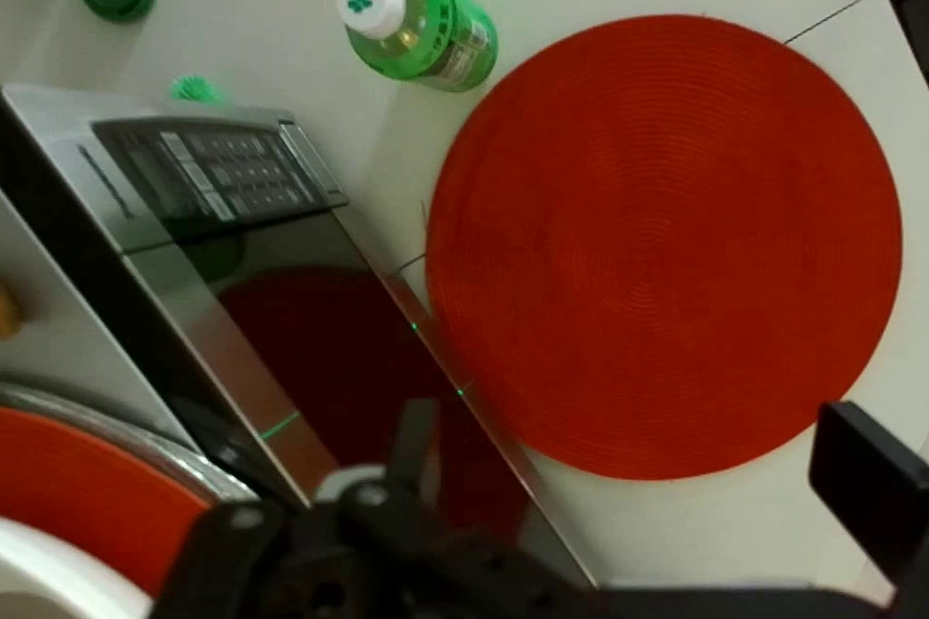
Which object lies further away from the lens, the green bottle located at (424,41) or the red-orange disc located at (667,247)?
The red-orange disc is further.
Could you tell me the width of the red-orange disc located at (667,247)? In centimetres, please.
Close to 35.8 cm.
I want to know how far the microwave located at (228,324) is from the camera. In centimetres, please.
I'd estimate 35.1 cm.
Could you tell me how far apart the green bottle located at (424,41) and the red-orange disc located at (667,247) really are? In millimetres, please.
Looks like 260 mm.
